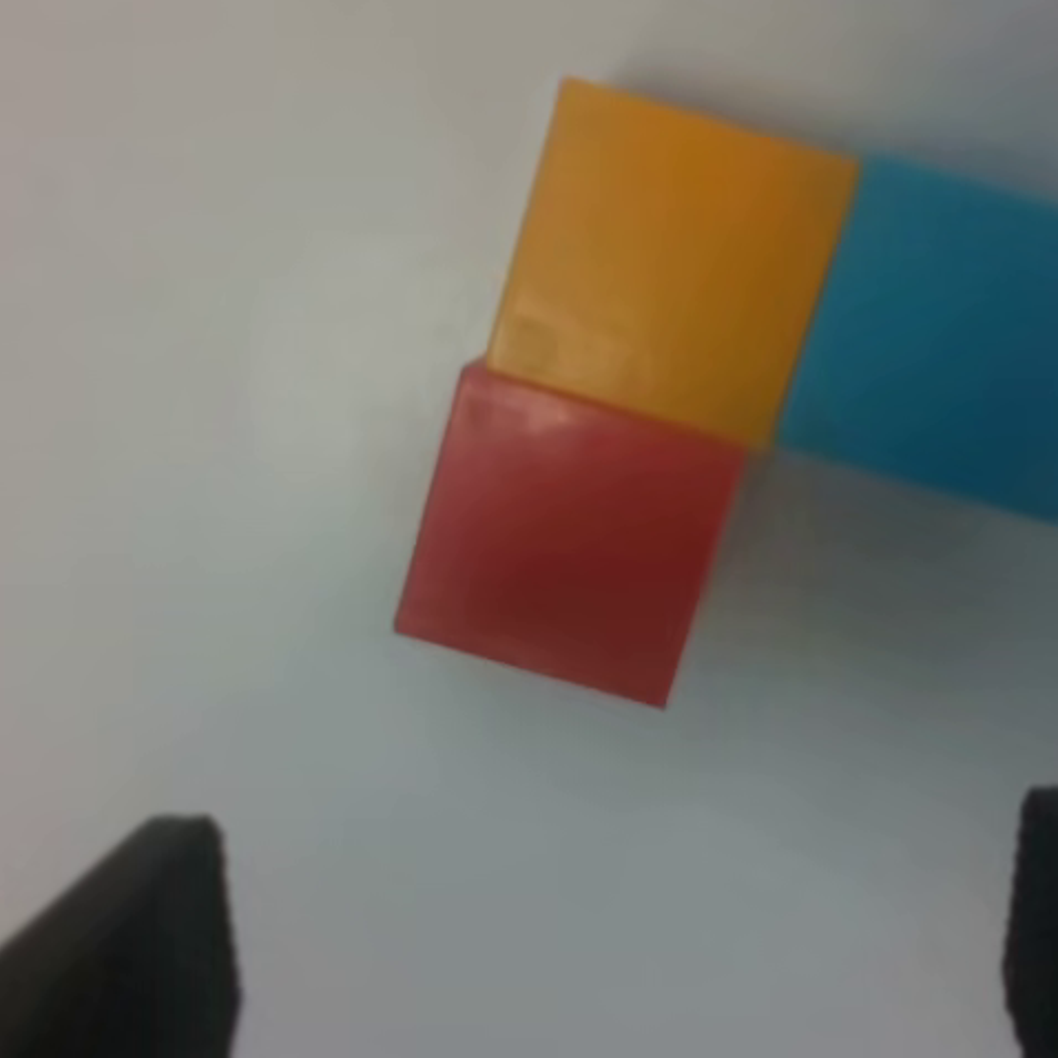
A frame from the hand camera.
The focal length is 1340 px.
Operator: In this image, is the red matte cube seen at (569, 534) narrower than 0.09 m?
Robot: Yes.
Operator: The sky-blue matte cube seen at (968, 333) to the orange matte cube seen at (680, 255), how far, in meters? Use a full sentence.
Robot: A string stretched from the sky-blue matte cube seen at (968, 333) to the orange matte cube seen at (680, 255) would measure 0.039 m.
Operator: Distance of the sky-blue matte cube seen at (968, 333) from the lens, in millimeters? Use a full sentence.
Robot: The estimated depth of the sky-blue matte cube seen at (968, 333) from the camera is 178 mm.
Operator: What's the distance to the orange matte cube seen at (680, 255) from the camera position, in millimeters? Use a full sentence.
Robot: Seen from the camera, the orange matte cube seen at (680, 255) lies at a depth of 177 mm.
